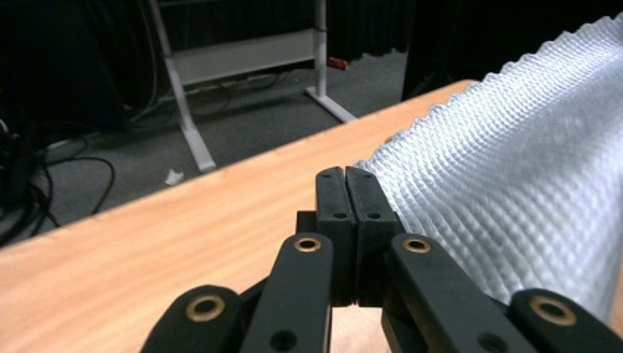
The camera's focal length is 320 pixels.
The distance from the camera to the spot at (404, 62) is 2.27m.
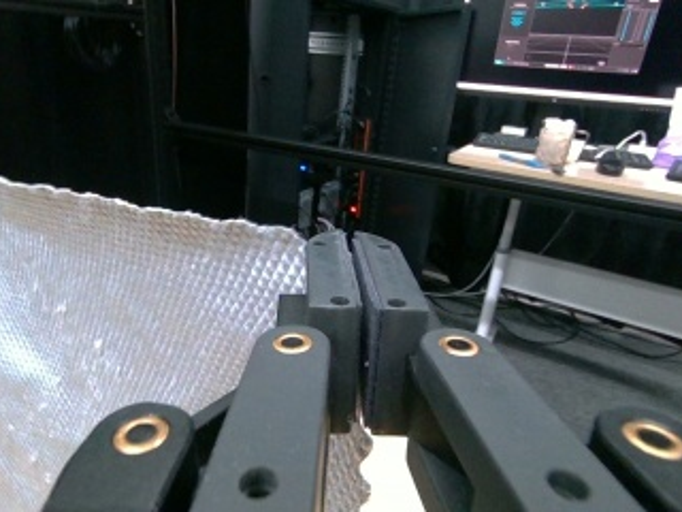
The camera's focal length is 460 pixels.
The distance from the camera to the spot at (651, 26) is 1.23m.
